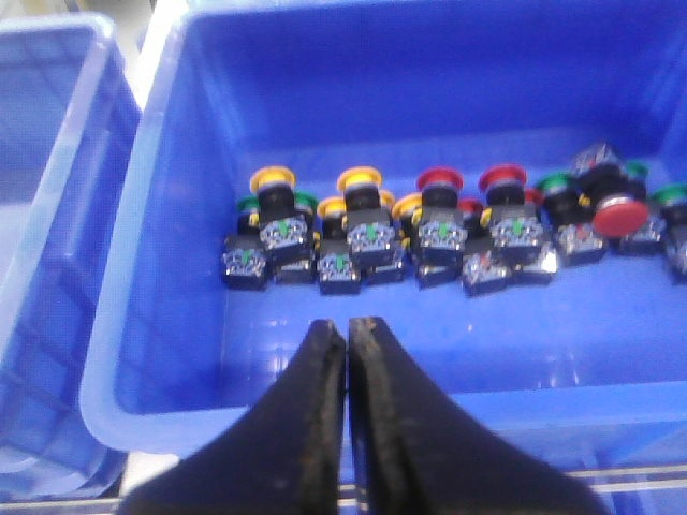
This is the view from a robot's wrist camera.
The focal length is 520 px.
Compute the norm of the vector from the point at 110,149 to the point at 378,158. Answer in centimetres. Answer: 24.5 cm.
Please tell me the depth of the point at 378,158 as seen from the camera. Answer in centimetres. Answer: 51.5 cm.
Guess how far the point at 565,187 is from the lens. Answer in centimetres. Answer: 44.2 cm.
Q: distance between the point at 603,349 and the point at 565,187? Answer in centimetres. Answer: 13.4 cm.
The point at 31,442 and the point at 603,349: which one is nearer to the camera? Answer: The point at 31,442.
